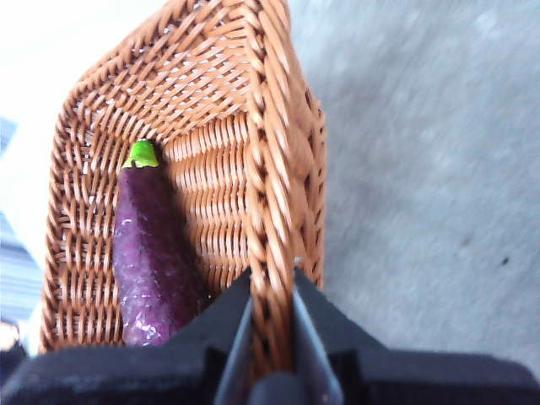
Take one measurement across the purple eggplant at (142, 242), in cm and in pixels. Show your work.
Real span ~ 4.3 cm
Opposite edges: (112, 246), (187, 237)
Apparent span = sqrt((187 - 112)**2 + (246 - 237)**2) = 76 px
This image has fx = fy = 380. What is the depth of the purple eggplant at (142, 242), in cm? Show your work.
Distance from the camera = focal length * real span / apparent span = 380 * 4.3 / 76 = 21.5 cm
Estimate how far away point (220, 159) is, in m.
0.233
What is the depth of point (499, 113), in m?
0.253
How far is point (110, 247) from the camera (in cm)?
26.4
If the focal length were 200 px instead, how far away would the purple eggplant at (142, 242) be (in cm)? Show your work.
Distance from the camera = focal length * real span / apparent span = 200 * 4.3 / 76 = 11.3 cm
